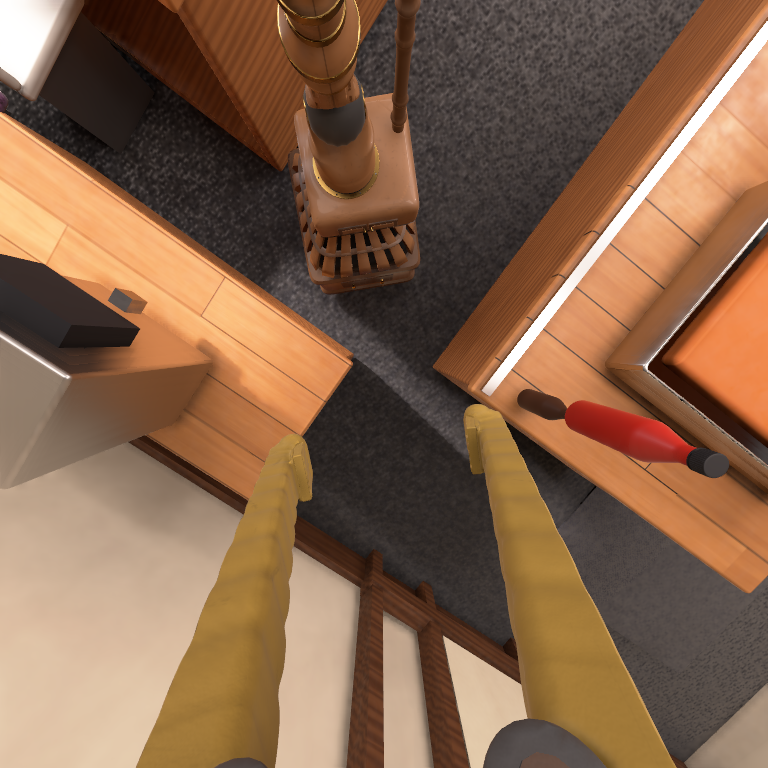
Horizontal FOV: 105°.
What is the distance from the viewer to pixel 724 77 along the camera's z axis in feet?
2.374

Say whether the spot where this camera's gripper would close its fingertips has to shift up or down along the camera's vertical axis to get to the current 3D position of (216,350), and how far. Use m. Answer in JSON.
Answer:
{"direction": "up", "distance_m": 0.150}

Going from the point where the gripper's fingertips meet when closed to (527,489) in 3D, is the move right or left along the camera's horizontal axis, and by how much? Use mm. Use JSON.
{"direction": "right", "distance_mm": 53}

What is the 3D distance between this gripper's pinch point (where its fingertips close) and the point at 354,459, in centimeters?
165.1

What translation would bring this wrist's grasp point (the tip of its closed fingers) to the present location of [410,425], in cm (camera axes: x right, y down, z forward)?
(15.9, 20.6, 155.9)

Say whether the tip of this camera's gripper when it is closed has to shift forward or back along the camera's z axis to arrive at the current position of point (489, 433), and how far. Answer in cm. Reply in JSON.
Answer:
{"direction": "back", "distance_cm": 5.3}

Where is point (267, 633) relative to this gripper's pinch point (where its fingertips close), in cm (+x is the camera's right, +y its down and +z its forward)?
(-3.4, 2.0, -14.9)

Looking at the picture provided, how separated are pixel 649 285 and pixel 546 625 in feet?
3.521

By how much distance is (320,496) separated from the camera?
184.7cm

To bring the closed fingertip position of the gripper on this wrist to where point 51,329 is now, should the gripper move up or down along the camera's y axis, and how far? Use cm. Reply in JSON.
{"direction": "up", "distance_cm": 14.4}

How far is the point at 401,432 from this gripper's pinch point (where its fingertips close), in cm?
158.8

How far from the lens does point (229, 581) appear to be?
0.298ft

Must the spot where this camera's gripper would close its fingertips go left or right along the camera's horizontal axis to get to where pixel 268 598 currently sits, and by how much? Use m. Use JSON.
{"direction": "left", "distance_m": 0.036}

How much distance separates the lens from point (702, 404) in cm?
85.1

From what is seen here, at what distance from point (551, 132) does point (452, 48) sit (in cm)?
66.6

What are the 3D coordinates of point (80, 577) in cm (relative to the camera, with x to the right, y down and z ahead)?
(-103.5, 66.0, 100.0)

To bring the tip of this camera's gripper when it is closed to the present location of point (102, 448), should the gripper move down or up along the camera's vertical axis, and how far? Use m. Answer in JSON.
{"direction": "down", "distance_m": 0.102}

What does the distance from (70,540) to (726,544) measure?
2229 mm

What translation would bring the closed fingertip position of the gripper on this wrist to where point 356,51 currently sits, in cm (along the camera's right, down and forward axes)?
(-5.0, -62.8, 28.4)

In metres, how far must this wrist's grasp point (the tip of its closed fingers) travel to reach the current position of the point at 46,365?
0.612
